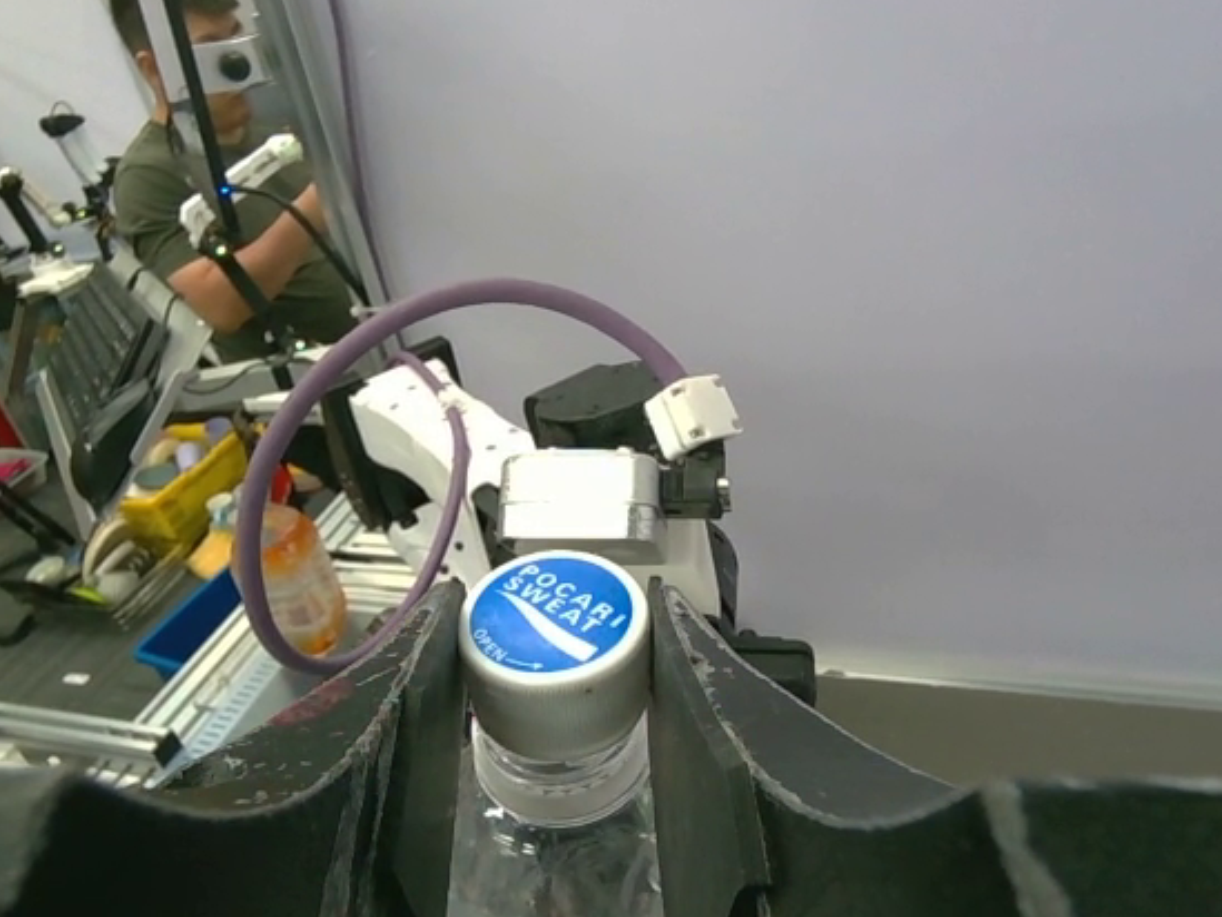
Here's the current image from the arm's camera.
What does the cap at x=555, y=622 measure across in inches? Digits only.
1.0
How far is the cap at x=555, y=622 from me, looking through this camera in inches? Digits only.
5.0
